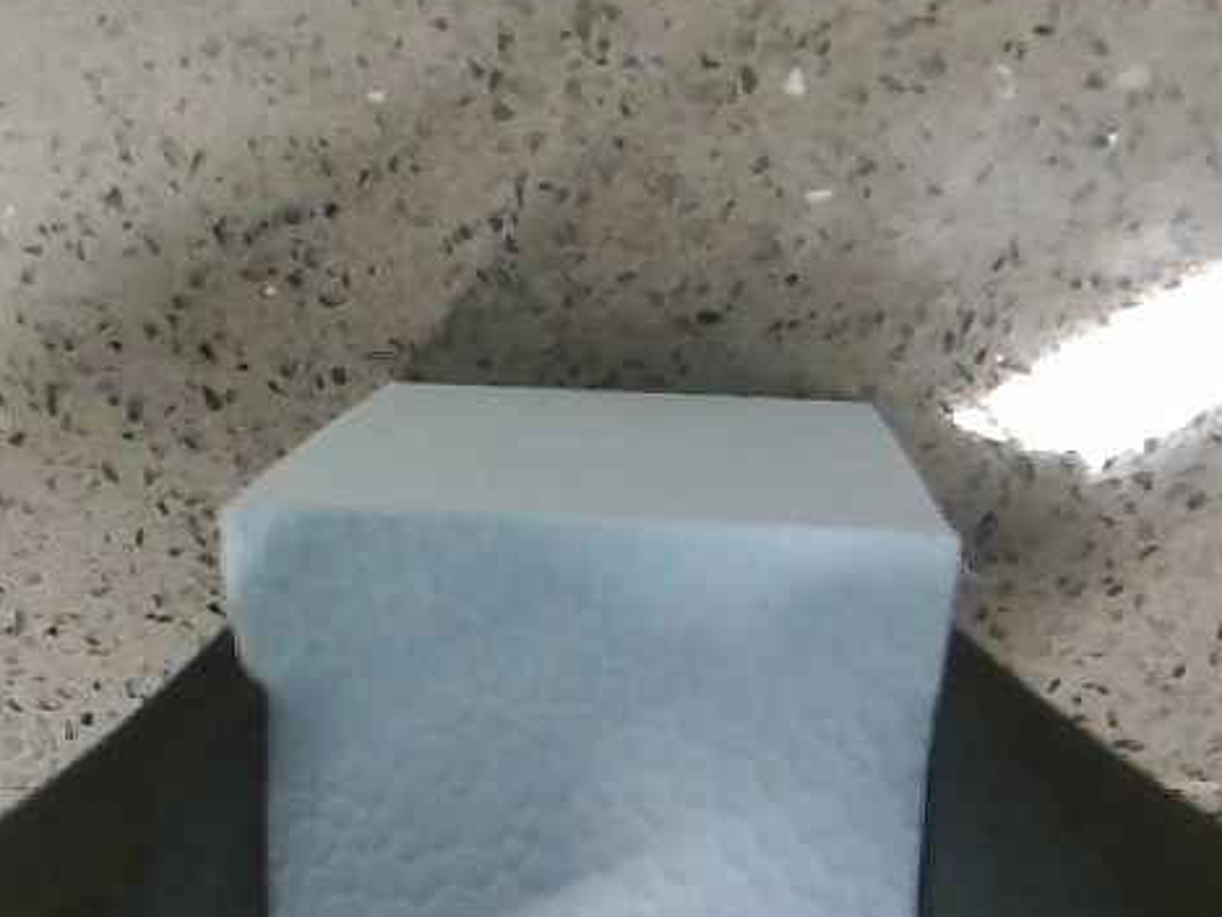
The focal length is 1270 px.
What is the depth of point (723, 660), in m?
0.099
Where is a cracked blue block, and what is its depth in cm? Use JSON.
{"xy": [595, 652], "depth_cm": 9.9}
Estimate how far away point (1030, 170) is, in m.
0.150
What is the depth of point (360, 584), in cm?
10.0
